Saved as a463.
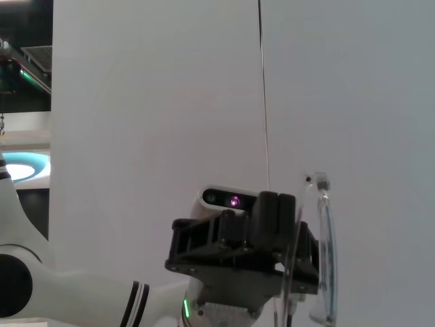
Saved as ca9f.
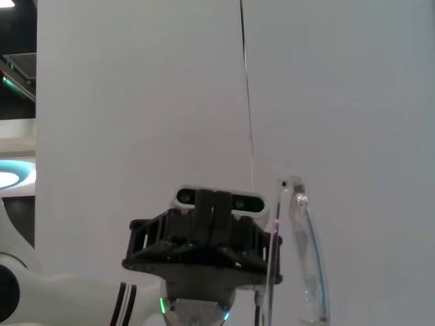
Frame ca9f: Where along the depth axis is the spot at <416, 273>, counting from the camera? 72.2 cm
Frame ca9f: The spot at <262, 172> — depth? 74.4 cm
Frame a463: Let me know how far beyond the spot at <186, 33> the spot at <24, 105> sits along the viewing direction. 203.8 cm
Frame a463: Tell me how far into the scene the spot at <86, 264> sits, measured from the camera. 70.6 cm
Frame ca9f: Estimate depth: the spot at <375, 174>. 75.0 cm
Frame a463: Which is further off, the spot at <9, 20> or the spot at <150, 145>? the spot at <9, 20>
